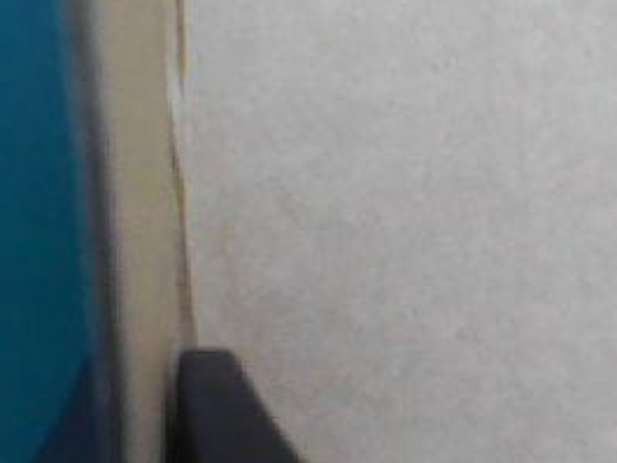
<question>Between the surface at 387,422 and the surface at 189,410, which is further from where the shot was taken?</question>
<answer>the surface at 387,422</answer>
<question>What distance separates the surface at 357,84 from the camera in meters?</question>
<answer>approximately 0.209m</answer>
<question>Depth of the surface at 427,119 from the viewer in meters?</question>
<answer>approximately 0.211m</answer>
<question>Need depth of the surface at 285,405 from the camera. Give it in meters.</question>
<answer>approximately 0.229m</answer>
<question>distance camera the surface at 492,329
Give it in meters.</question>
<answer>approximately 0.223m</answer>
<question>How much distance lies between the surface at 427,119 and the surface at 532,77, point to point in meters?</question>
<answer>approximately 0.019m</answer>
